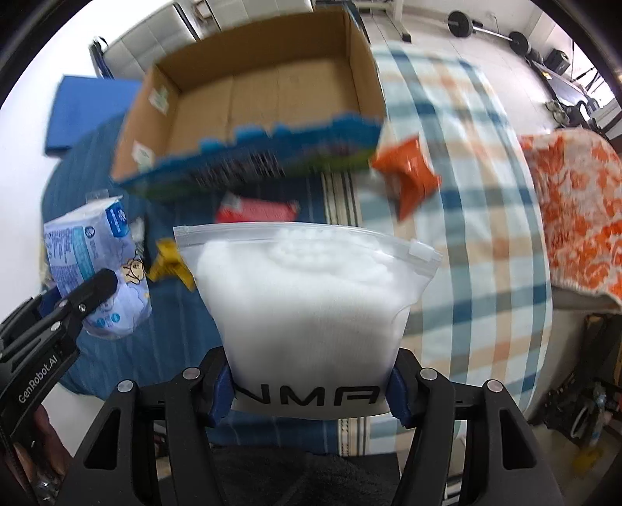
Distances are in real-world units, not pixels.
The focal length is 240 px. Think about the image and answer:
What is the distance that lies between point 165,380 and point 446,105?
0.612 meters

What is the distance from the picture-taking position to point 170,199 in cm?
31.0

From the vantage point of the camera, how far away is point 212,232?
10.1cm

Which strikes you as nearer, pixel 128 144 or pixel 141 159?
pixel 128 144

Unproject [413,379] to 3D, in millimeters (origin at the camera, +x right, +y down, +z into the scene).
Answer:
(38, 42, 75)

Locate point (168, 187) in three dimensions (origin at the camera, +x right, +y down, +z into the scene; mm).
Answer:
(-186, -102, 268)

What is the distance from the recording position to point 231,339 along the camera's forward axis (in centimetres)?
8.5

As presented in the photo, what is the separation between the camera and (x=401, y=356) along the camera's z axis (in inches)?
3.53

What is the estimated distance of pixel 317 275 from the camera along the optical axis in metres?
0.088

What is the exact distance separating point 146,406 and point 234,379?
3.9 centimetres

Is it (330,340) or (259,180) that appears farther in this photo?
(259,180)

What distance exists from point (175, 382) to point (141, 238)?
33.6 centimetres

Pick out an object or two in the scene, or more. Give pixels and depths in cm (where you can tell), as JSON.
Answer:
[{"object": "red packet", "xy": [253, 210], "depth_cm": 27.1}, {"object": "orange-patterned cloth", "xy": [575, 210]}, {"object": "orange packet", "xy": [408, 171], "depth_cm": 23.2}]

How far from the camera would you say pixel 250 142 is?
0.640ft

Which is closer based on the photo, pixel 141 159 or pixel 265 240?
pixel 265 240

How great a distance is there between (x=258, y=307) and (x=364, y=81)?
0.286 m

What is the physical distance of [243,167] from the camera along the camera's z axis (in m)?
0.247

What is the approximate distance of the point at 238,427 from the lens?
27.6 cm
